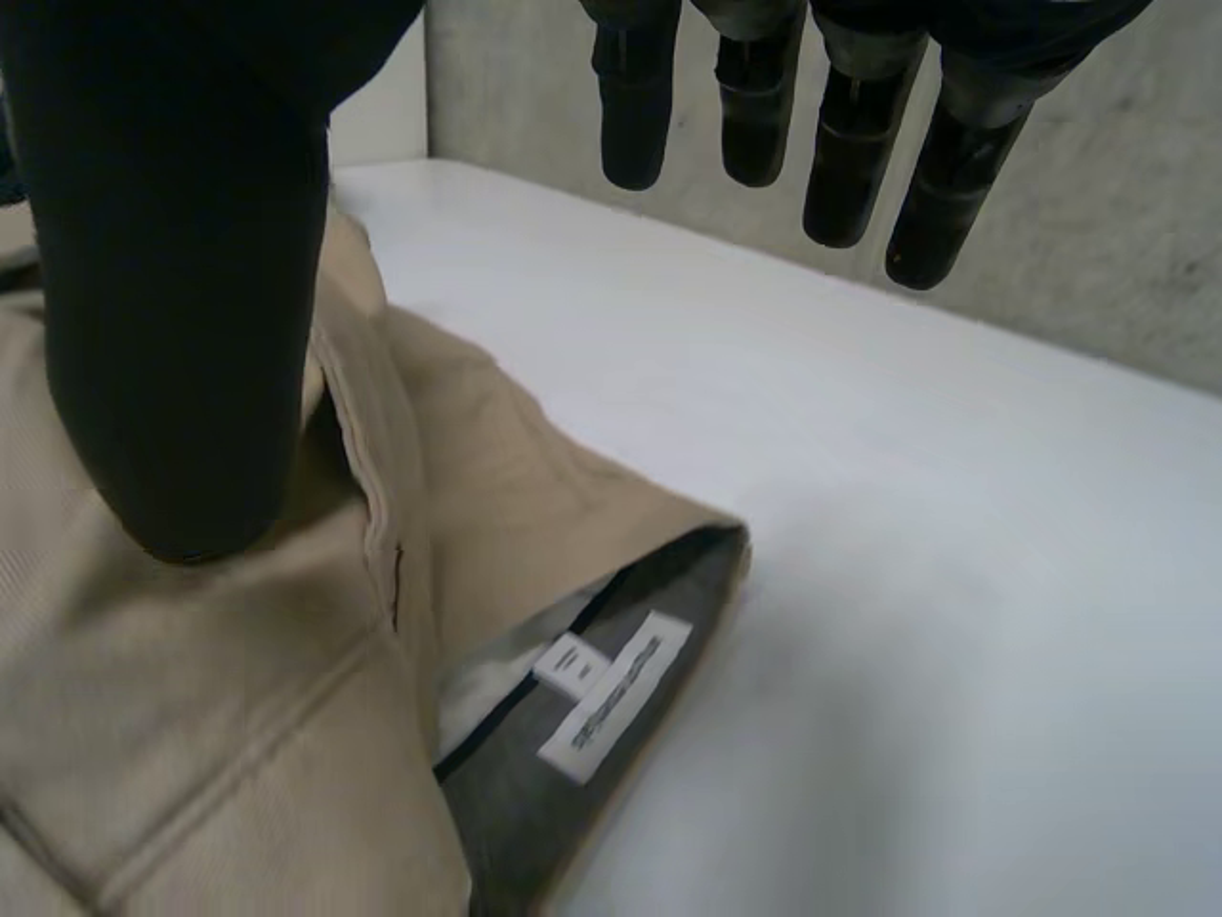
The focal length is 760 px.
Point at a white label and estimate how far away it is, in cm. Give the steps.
Position in the image: (600, 717)
Edge pixels: (600, 678), (638, 710)
Size in the image = sqrt((638 - 600)**2 + (710 - 678)**2) = 50 px
Actual size ~ 1.6 cm
Depth = focal length * actual size / size in the image = 760 * 1.6 / 50 = 24.3 cm
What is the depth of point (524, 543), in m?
0.277
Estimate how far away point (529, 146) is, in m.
0.834
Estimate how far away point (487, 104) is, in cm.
85.0
